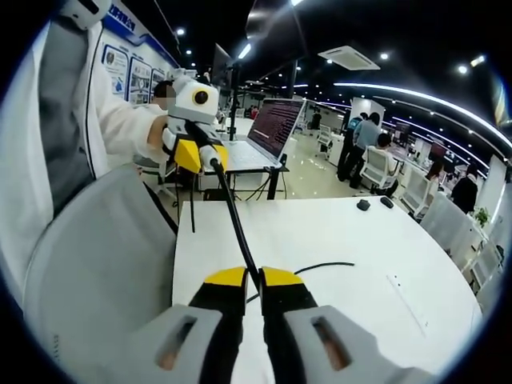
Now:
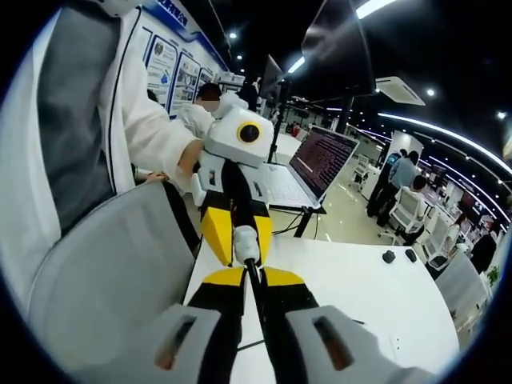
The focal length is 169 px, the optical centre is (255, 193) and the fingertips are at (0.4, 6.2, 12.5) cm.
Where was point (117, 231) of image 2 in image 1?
[100, 212]
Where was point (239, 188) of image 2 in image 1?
[198, 134]
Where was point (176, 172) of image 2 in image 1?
[147, 148]
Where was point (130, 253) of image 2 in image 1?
[113, 234]
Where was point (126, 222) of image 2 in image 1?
[107, 203]
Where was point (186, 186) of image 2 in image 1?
[156, 159]
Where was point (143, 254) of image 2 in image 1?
[126, 234]
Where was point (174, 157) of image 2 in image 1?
[143, 134]
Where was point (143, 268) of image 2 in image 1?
[129, 247]
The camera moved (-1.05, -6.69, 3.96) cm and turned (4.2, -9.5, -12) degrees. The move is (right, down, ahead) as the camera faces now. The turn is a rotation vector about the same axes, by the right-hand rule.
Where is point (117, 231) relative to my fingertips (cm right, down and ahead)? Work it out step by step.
Same point in image 1: (100, 212)
Lens distortion: too large to triangulate
Depth ≈ 19.9 cm
Right of the camera ≈ -22.4 cm
Down from the camera ≈ 6.2 cm
Offset = (right, down, depth) − fingertips = (-22.4, 6.2, 19.9) − (0.4, 6.2, 12.5) = (-22.8, 0.0, 7.4) cm
If I closed now, would that point be between the fingertips? no
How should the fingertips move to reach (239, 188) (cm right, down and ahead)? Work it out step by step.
Same point in image 1: (198, 134)
Lens distortion: too large to triangulate
Depth ≈ 19.1 cm
Right of the camera = (x − centre x) × depth / focal length = (239 − 255) × 19.1 / 169 = -1.8 cm
Down from the camera = (y − centre y) × depth / focal length = (188 − 193) × 19.1 / 169 = -0.6 cm
Offset = (right, down, depth) − fingertips = (-1.8, -0.6, 19.1) − (0.4, 6.2, 12.5) = (-2.2, -6.8, 6.6) cm
If I closed now, would that point be between the fingertips? no
